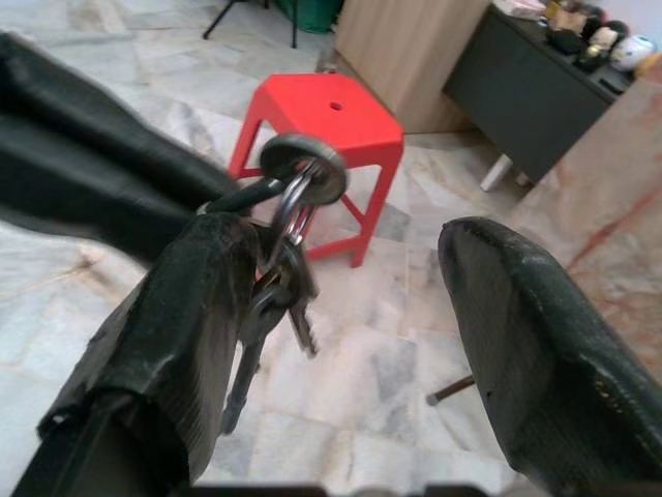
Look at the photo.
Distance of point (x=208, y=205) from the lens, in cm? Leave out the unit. 10.2
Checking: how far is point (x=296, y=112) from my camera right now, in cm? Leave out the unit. 82.6
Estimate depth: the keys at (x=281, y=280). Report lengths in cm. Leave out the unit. 10.8
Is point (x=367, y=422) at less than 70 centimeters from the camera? no
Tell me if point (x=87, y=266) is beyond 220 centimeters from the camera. no
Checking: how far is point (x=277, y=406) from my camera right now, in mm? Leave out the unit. 862
